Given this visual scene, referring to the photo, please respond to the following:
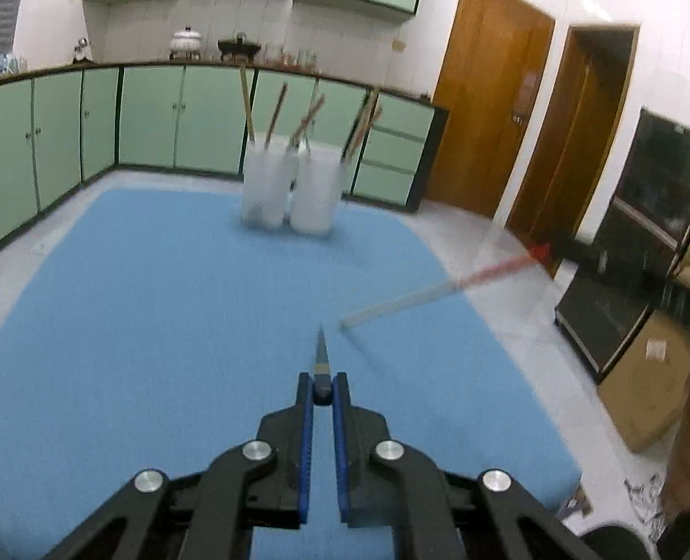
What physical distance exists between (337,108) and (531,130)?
5.798 feet

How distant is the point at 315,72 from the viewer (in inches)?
71.89

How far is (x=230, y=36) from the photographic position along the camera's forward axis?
202.6 cm

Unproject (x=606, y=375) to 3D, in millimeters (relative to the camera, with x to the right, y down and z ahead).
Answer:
(1238, 417, 1238)

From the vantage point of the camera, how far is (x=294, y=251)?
0.459 meters

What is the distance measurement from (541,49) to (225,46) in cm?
252.4

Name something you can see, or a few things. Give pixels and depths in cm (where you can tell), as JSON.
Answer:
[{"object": "blue mat", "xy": [139, 336], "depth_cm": 26.5}, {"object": "dark chopstick", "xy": [321, 351]}, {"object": "cardboard box", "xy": [653, 388]}]

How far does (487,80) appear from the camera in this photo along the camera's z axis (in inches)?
91.29

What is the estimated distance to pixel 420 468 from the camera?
69 millimetres

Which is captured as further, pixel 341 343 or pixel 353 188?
pixel 353 188

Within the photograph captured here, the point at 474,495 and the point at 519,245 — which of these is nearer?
the point at 474,495

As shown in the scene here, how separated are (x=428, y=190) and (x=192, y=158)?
188.0cm

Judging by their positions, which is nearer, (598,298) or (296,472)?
(296,472)

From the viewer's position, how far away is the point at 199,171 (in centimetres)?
208.9

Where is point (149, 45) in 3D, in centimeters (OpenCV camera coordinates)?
(-148.0, -188.7, 194.7)

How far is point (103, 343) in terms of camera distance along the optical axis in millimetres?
245

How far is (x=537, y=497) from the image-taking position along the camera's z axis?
0.221 m

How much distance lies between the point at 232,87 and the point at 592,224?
7.948ft
